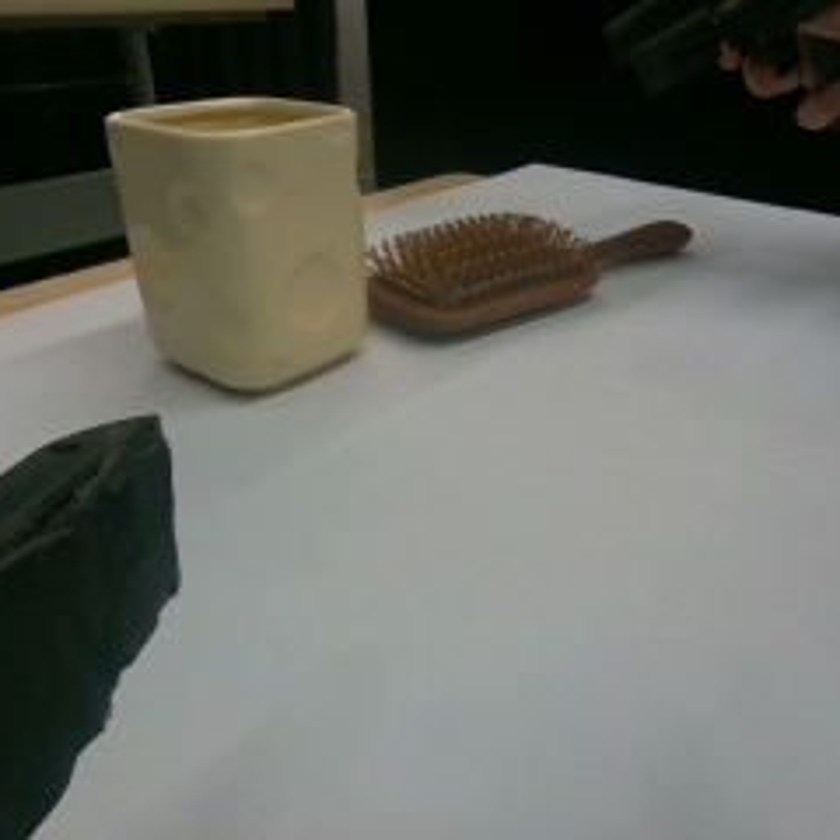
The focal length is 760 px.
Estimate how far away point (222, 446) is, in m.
0.297
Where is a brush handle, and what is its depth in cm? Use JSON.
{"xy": [652, 239], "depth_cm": 49.0}
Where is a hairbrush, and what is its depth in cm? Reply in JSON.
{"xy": [467, 271], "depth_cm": 39.1}
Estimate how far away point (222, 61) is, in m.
2.125
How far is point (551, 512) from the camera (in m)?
0.263
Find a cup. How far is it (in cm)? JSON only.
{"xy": [236, 166], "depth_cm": 27.8}
